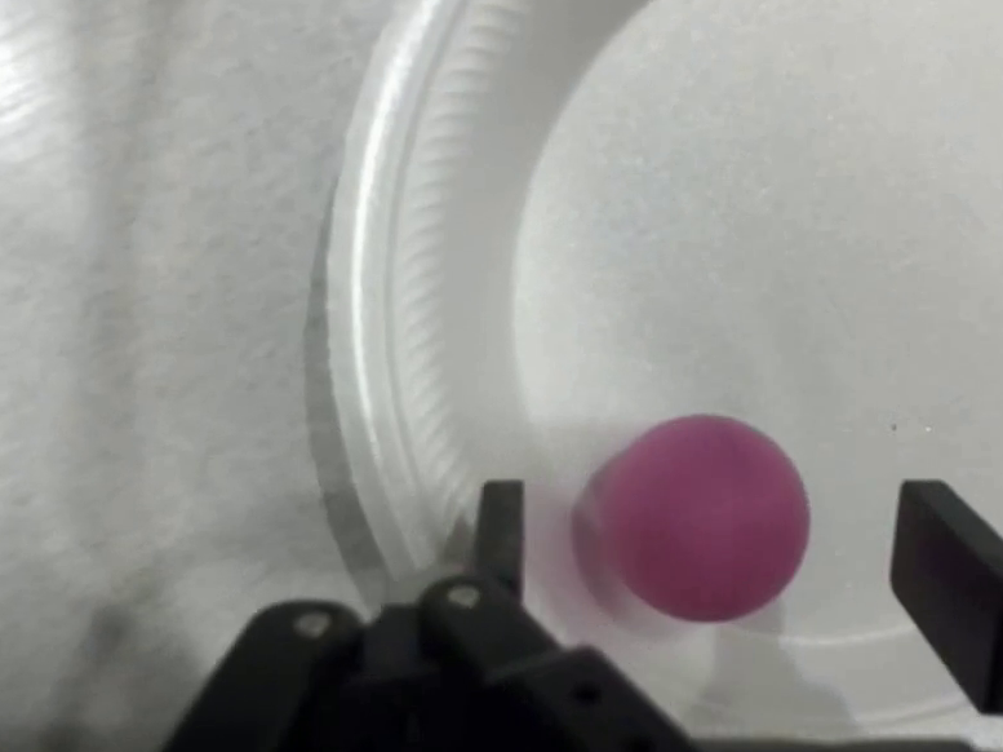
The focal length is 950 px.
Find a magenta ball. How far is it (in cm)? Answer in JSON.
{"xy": [700, 511], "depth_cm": 16.3}
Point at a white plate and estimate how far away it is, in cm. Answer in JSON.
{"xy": [890, 197], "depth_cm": 20.1}
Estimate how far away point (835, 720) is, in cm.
20.4
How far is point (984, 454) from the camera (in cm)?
21.3
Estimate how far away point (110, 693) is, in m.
0.183
